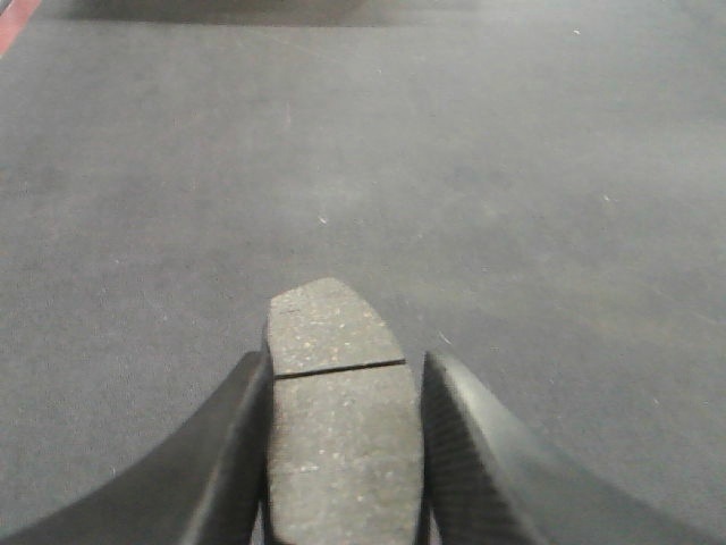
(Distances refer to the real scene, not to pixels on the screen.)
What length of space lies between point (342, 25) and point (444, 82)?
0.21 m

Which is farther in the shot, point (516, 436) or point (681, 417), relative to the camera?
point (681, 417)

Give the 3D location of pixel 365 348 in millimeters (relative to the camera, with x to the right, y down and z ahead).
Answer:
(4, 23, 129)

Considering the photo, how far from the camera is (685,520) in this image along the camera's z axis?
323 mm

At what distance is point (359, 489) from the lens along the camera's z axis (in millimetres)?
100

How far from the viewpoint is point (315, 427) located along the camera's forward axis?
109mm

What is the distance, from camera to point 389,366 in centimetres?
12.4

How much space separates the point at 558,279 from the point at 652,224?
13.0 cm

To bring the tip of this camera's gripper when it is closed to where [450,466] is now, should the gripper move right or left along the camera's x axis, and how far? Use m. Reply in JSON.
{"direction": "right", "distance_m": 0.017}

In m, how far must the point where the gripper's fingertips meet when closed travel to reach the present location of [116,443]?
0.28

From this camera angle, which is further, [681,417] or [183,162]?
[183,162]

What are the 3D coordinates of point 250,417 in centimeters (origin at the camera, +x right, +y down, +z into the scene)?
(-1.7, 2.8, 9.4)

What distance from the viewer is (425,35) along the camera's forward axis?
31.72 inches

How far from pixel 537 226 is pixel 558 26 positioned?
49.3cm

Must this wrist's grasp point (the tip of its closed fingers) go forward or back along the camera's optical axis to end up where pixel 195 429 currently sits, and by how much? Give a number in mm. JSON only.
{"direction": "back", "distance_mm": 35}

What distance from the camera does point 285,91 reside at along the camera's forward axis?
0.67m

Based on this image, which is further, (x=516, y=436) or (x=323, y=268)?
(x=323, y=268)

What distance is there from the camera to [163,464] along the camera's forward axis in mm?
75

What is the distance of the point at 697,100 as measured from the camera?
0.70m

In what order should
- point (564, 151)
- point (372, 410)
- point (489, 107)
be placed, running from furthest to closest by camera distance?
point (489, 107), point (564, 151), point (372, 410)

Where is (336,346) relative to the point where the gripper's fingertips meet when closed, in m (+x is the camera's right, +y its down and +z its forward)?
(-0.004, -0.007, 0.007)

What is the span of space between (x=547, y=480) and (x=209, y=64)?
715 mm

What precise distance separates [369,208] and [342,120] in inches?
6.14

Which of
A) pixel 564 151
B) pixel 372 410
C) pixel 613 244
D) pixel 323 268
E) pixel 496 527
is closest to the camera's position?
pixel 496 527

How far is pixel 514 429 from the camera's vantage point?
0.288 feet

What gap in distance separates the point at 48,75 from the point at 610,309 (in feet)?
2.13

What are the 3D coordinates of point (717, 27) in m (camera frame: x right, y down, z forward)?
(0.578, -0.347, 0.886)
